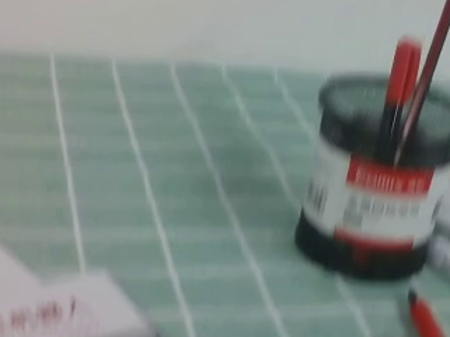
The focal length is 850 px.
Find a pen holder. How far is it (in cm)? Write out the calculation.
Location: (369, 209)
Edge pixels: (316, 163), (442, 194)
Apparent span = √((442 - 316)² + (194 - 163)²) = 130 px
True span ≈ 8.1 cm
Depth = focal length · true span / apparent span = 850 · 8.1 / 130 = 53.0 cm
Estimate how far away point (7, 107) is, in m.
0.697
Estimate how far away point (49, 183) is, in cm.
60.3
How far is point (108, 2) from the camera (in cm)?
77.7
